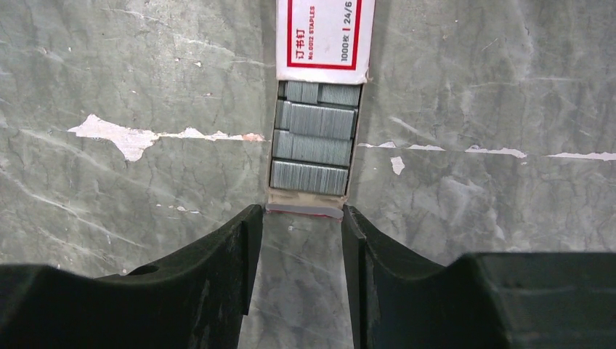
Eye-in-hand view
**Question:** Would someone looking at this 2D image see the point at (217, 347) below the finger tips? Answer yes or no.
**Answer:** yes

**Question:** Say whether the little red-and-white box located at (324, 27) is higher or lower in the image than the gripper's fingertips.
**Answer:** higher

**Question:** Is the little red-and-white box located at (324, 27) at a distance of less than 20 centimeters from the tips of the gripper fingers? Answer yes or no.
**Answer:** yes

